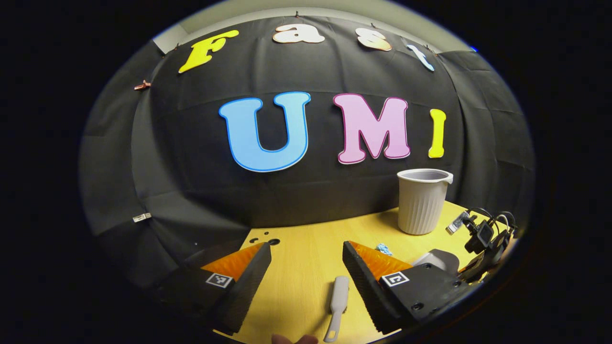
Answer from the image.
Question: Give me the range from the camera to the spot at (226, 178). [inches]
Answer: 22.1 inches

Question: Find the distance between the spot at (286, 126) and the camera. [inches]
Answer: 20.4 inches

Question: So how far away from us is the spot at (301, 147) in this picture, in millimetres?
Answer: 537 millimetres

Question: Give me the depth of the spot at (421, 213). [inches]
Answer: 16.4 inches

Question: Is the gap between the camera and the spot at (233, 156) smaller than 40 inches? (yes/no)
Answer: Yes

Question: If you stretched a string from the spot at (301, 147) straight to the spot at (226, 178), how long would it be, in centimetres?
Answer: 33.2 centimetres

